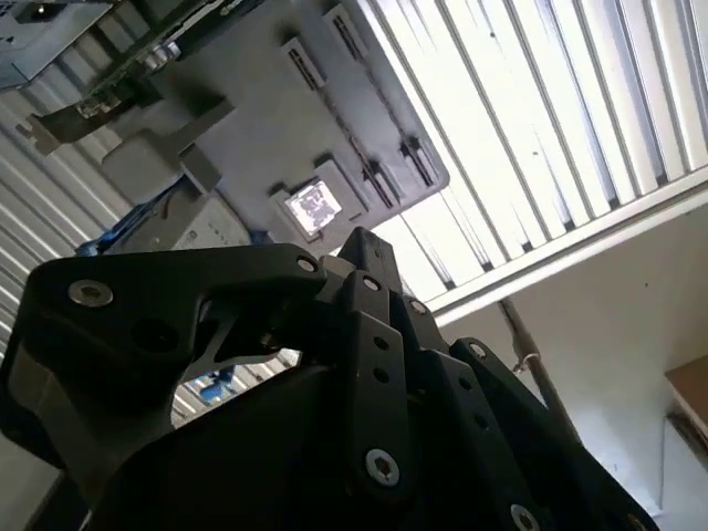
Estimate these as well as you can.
> Give the depth of the surface at (258, 224) relative to the camera.
~38 cm
> Find which of the surface at (302, 53) and the surface at (62, 396) lies farther from the camera.
the surface at (302, 53)
> Find which of the surface at (199, 315) and the surface at (652, 129) lies farther from the camera.
the surface at (652, 129)
> Please give distance of the surface at (652, 129) from the surface at (298, 18).
~29 cm
> What distance is the surface at (344, 55) from the camera at?
~31 cm
> please estimate depth for the surface at (298, 18)
~30 cm
> What is the direct line distance between the surface at (258, 224) and the surface at (199, 315)?
~31 cm
